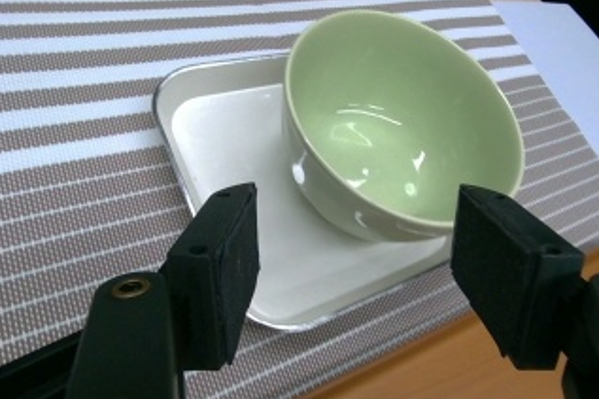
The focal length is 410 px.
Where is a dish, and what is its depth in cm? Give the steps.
Position in the image: (329, 269)
Edge pixels: (230, 60), (361, 301)
Span in the image = √((361 - 230)² + (301 - 60)²) = 274 px
Physical span ≈ 15.1 cm
Distance from the camera = focal length × physical span / span in the image = 410 × 15.1 / 274 = 22.6 cm
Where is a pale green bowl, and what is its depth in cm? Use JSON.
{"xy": [401, 129], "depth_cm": 25.0}
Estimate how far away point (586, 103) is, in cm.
36.7
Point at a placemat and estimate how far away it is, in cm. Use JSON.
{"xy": [59, 212], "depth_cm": 18.2}
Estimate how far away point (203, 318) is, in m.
0.075
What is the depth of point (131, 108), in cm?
21.6
